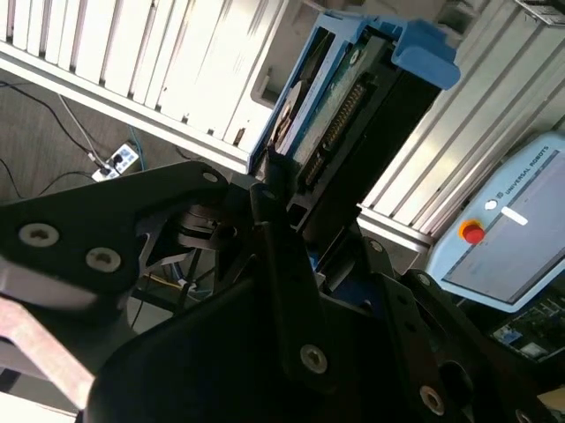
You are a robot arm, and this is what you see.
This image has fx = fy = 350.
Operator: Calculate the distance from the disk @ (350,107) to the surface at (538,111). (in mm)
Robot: Around 516 mm.
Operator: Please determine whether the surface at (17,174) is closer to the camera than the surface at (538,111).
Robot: No.
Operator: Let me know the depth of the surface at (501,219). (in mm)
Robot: Around 540 mm.
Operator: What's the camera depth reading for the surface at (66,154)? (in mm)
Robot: Around 1450 mm.
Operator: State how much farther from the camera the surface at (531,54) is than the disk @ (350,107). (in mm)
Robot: Around 336 mm.
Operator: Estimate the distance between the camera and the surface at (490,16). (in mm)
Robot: Around 426 mm.
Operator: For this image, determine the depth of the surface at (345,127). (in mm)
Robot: Around 112 mm.
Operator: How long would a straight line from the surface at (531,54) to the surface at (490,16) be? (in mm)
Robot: Around 78 mm.
